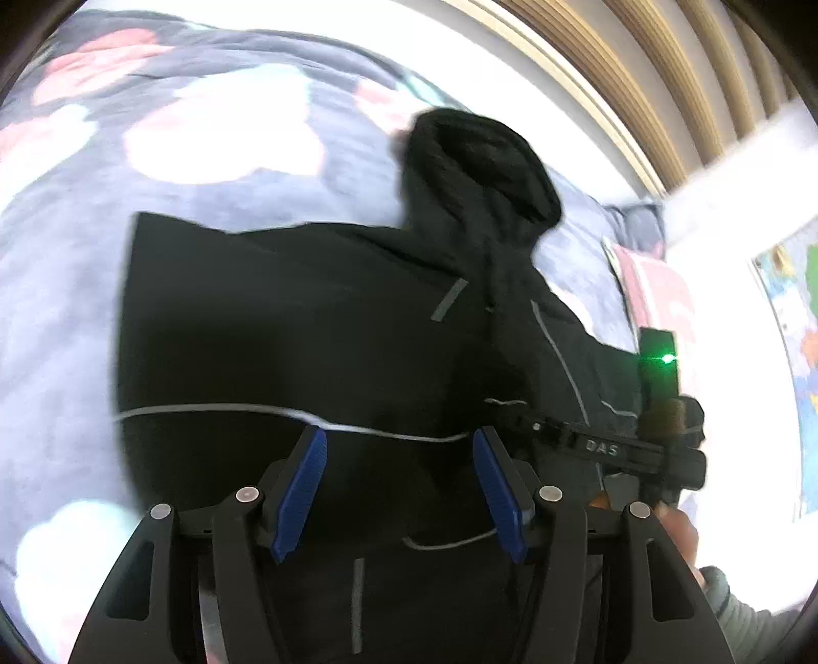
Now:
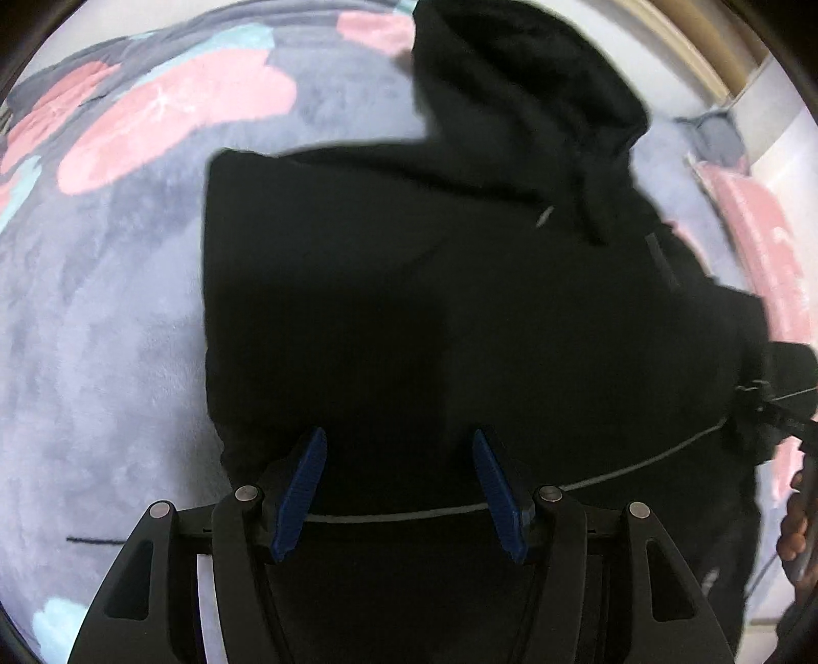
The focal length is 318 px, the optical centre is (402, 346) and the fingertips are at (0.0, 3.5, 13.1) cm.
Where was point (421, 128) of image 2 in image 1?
[400, 213]
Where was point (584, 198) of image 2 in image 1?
[490, 274]
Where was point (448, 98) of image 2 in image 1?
[420, 190]
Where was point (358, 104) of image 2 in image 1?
[363, 181]
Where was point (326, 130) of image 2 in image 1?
[342, 200]
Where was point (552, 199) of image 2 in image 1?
[468, 274]
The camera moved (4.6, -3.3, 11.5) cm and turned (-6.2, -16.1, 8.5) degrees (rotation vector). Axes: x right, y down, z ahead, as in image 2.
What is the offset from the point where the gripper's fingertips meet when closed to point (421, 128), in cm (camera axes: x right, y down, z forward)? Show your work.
Same point in image 1: (400, 213)
Lens distortion: too large to triangulate
Depth ≈ 18.4 cm
Right of the camera ≈ 1.3 cm
Down from the camera ≈ -15.3 cm
Offset = (right, down, depth) - fingertips = (1.3, -15.3, 18.4) - (0.0, 3.5, 13.1) = (1.3, -18.8, 5.3) cm
If I closed now, would that point be between the fingertips? no
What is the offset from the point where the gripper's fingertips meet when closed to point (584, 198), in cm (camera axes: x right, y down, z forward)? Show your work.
Same point in image 1: (490, 274)
Lens distortion: too large to triangulate
Depth ≈ 17.1 cm
Right of the camera ≈ 12.2 cm
Down from the camera ≈ -10.0 cm
Offset = (right, down, depth) - fingertips = (12.2, -10.0, 17.1) - (0.0, 3.5, 13.1) = (12.2, -13.5, 4.0) cm
If I closed now, would that point be between the fingertips? no
